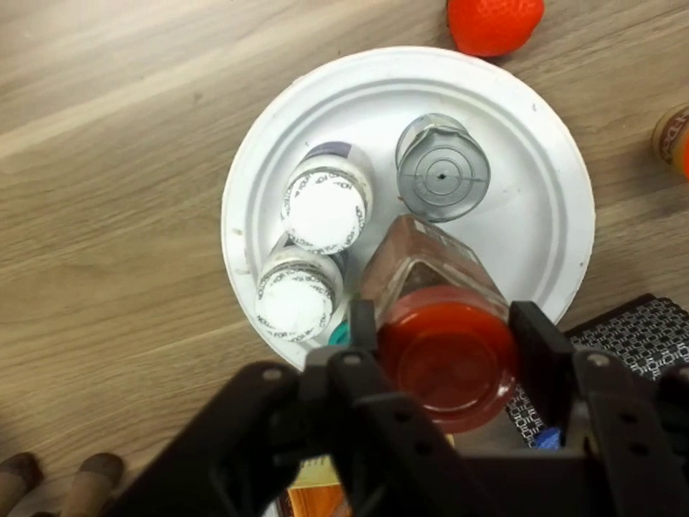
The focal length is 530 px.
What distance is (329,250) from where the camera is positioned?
9.79 inches

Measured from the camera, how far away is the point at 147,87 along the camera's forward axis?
31.2 cm

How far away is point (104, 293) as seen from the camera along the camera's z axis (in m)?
0.359

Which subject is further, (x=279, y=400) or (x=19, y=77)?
(x=19, y=77)

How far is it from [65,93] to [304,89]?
148 millimetres

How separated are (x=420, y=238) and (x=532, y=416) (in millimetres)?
156

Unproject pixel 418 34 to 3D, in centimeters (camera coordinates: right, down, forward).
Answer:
(4.1, -12.4, 29.3)

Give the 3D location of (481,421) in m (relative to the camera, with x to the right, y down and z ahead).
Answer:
(0.042, 0.050, 0.162)

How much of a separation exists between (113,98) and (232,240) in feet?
0.359

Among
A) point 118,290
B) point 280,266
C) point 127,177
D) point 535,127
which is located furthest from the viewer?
point 118,290

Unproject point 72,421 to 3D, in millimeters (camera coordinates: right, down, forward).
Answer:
(-205, 123, 398)

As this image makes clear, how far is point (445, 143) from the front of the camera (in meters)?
0.249

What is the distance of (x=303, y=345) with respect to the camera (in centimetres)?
34.3

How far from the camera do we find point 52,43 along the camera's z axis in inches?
12.09

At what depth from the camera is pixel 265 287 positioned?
0.842 feet

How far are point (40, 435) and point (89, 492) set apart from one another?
2.53 inches

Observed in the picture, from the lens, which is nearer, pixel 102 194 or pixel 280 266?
pixel 280 266

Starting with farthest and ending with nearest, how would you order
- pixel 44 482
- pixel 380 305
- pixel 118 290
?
pixel 44 482
pixel 118 290
pixel 380 305

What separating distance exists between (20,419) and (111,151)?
226 mm

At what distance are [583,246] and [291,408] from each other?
24.7 cm

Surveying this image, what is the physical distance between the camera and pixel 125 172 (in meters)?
0.330

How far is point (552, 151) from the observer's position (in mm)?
287

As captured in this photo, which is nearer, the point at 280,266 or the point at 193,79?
the point at 280,266
